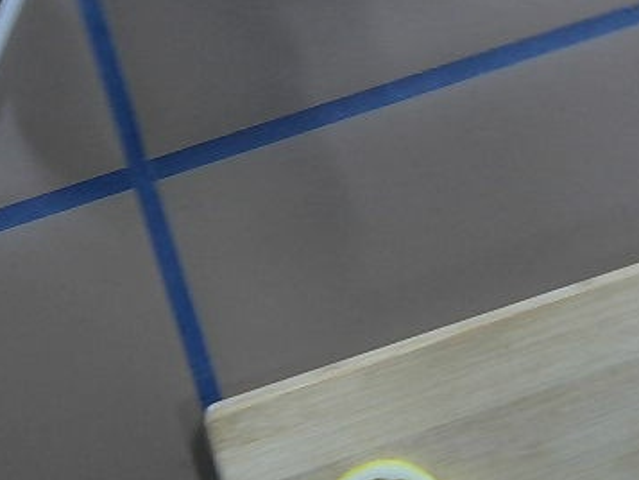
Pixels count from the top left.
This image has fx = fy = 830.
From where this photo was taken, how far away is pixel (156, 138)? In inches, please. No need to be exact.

About 15 in.

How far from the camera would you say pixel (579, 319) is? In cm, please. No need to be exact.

Its depth is about 37 cm.

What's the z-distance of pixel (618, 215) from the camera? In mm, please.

Looks like 382 mm.

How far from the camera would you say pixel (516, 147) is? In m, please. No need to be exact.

0.38 m or so.

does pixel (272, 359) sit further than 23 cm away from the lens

yes

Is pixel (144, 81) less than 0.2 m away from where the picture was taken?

no

